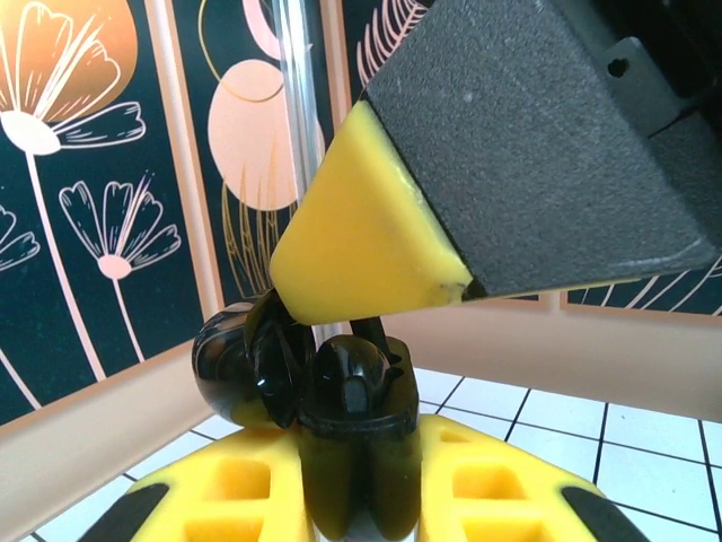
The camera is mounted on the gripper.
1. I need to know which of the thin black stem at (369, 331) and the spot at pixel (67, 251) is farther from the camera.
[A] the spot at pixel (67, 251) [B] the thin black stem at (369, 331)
[A] the spot at pixel (67, 251)
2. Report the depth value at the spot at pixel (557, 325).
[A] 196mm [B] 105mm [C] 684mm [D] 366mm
[C] 684mm
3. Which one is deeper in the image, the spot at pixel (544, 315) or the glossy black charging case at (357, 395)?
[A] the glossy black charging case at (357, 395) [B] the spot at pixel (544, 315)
[B] the spot at pixel (544, 315)
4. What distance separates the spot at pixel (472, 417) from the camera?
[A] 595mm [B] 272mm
[A] 595mm
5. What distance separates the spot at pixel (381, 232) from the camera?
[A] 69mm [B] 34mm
[A] 69mm
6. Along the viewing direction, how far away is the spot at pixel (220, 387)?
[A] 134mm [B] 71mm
[B] 71mm
